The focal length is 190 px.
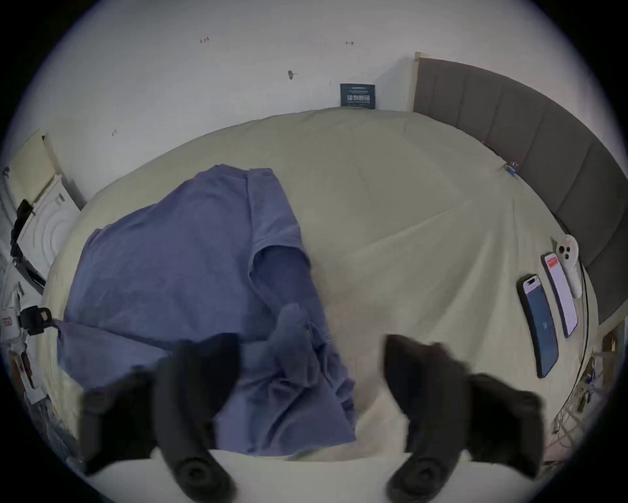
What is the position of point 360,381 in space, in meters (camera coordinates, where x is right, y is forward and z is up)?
(0.038, 0.125, -0.106)

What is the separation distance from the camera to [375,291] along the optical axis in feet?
0.56

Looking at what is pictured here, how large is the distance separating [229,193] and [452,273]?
298 millimetres

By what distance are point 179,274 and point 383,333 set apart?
0.773 ft

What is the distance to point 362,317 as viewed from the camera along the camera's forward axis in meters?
0.16

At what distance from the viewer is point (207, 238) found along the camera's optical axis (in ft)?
0.68

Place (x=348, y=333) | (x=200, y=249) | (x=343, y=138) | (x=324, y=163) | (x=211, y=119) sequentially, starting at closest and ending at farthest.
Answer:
(x=348, y=333) → (x=200, y=249) → (x=324, y=163) → (x=343, y=138) → (x=211, y=119)

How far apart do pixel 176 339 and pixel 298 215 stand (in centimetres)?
20.7

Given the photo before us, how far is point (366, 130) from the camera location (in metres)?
0.42

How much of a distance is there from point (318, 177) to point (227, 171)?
144 mm

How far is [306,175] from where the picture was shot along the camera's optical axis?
29.3cm

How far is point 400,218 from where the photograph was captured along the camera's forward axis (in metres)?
0.22

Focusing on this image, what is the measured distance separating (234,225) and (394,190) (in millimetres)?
232

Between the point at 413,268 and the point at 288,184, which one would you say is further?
the point at 288,184

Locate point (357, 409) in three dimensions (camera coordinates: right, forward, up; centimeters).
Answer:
(3.5, 11.2, -12.7)

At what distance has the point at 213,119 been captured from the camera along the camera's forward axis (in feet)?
2.06

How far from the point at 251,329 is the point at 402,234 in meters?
0.19

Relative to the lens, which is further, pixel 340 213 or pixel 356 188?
pixel 356 188

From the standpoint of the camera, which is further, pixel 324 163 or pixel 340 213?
pixel 324 163

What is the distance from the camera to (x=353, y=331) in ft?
0.49

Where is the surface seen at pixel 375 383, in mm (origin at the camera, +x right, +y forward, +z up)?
(51, 123, -108)

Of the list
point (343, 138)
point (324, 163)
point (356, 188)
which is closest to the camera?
point (356, 188)

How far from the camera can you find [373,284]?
0.571 ft
